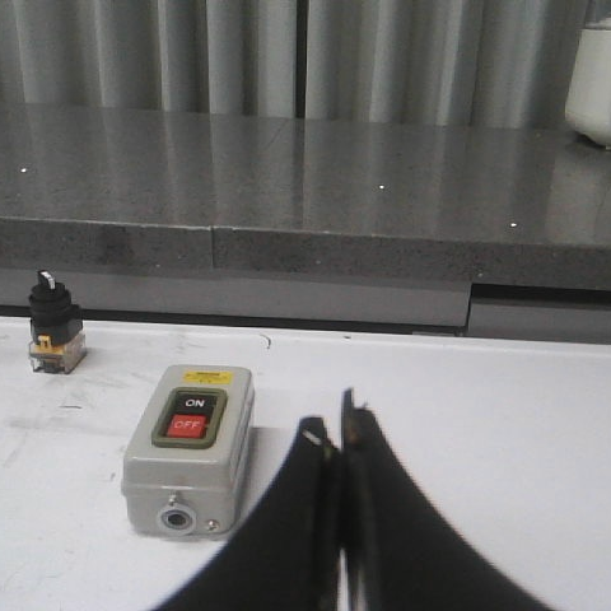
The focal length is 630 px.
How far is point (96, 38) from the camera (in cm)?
105.6
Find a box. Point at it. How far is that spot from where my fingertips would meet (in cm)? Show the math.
Where the fingertips would meet: at (343, 462), depth ≈ 11.7 cm
Box: at (189, 448), depth ≈ 32.5 cm
Forward = object depth - fingertip depth = 32.5 - 11.7 = 20.8 cm
Right of the fingertips ≈ -7.4 cm
Down from the fingertips ≈ 5.0 cm
Straight-line distance = √(forward² + right² + down²) = √(20.8² + (-7.4)² + 5.0²) = 22.6 cm
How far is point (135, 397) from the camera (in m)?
0.453
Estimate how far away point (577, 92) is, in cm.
93.4
